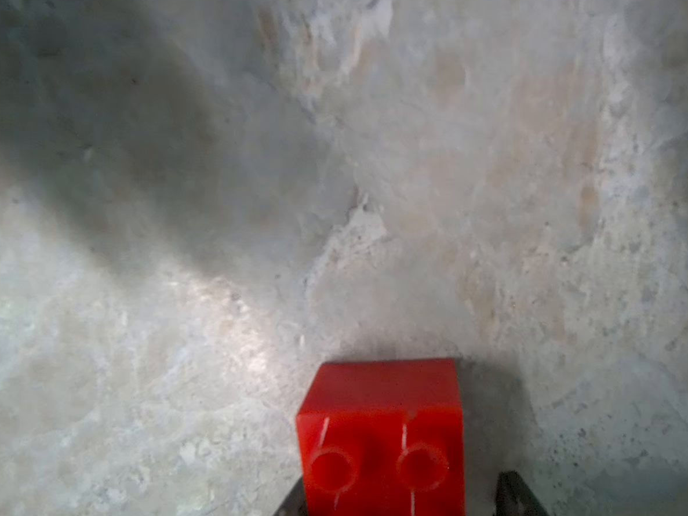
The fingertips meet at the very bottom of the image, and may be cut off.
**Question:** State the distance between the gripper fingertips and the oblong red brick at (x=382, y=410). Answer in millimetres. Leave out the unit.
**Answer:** 35

